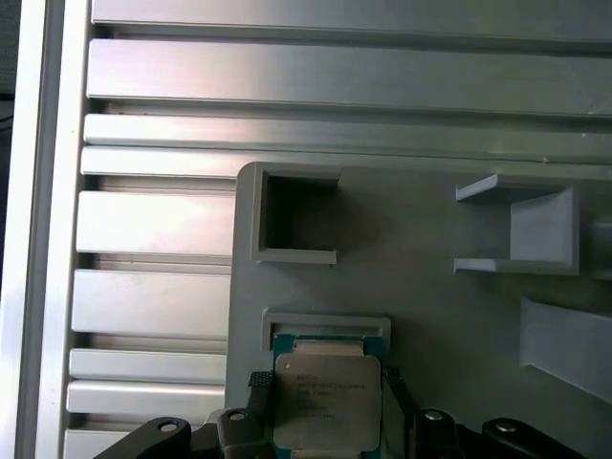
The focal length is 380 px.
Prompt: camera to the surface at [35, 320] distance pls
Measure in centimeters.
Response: 19.0 cm

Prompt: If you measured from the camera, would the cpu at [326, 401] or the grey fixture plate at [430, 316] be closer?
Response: the cpu

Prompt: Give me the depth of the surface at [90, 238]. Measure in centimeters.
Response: 19.1 cm

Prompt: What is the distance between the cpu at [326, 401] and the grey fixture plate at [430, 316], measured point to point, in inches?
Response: 2.7 in

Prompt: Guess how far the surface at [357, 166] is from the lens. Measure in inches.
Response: 7.3 in

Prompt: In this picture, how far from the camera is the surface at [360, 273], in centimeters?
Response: 18.3 cm

